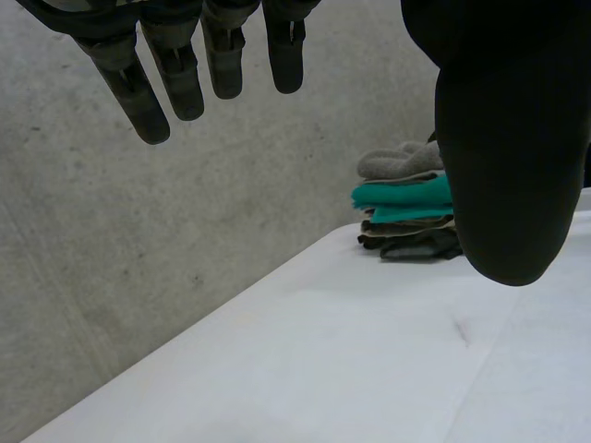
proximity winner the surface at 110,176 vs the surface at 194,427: surface at 194,427
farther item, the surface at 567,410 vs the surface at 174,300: surface at 174,300
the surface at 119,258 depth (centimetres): 63.9
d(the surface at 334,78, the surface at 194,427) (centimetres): 96.4
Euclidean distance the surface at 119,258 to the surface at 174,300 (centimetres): 12.8
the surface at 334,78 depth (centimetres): 106.5
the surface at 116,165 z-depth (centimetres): 65.1
